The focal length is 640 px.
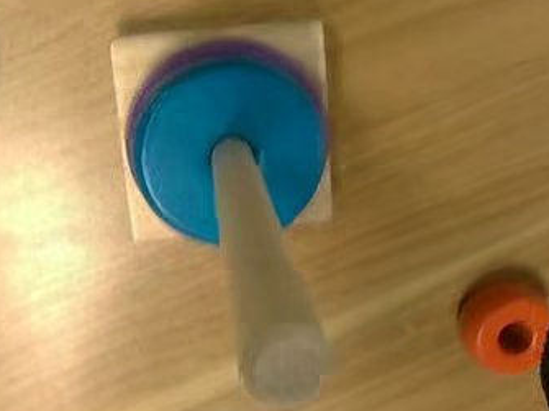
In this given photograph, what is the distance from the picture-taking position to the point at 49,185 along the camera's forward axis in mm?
272

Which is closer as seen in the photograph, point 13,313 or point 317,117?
point 317,117

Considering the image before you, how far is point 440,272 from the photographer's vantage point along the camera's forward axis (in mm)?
313

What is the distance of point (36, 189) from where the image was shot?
0.891 ft

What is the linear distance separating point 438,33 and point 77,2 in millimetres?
153

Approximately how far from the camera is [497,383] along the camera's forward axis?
1.110ft

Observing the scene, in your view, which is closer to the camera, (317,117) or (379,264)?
(317,117)

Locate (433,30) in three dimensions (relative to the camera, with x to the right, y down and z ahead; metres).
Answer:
(0.069, -0.076, 0.275)

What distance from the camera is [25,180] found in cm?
27.0

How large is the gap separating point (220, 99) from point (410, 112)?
0.10m

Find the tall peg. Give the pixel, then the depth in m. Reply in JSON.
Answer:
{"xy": [274, 295], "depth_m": 0.121}

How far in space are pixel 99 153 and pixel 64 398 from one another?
0.12 metres

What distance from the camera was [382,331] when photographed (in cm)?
31.9

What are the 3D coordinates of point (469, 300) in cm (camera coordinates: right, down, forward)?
(9.2, 4.4, 31.4)

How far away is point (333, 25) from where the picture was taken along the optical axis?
0.27 metres

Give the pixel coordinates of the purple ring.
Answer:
(190, 54)

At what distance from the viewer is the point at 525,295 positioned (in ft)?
0.99

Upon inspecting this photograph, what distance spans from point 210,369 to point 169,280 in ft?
0.16
